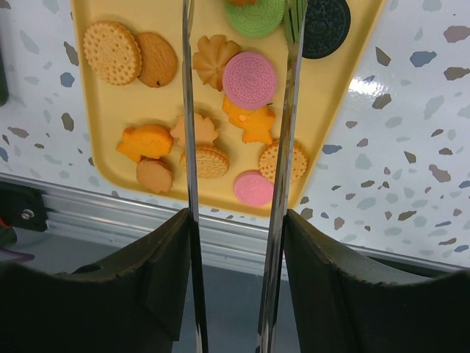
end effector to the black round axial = 0.136 metres
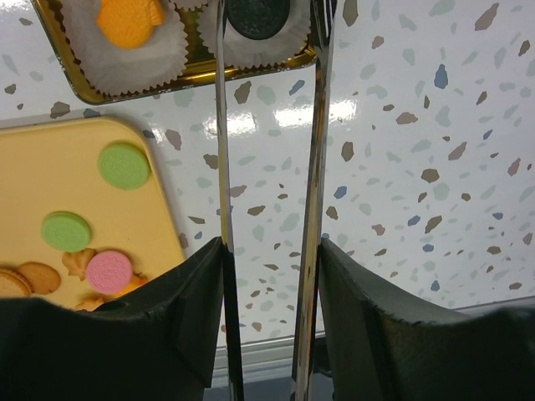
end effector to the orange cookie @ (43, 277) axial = 0.081 metres
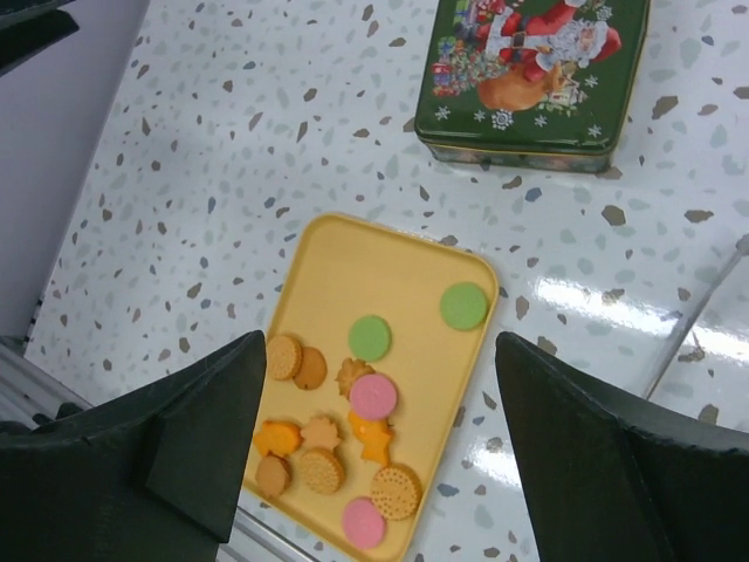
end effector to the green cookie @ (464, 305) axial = 0.178 metres
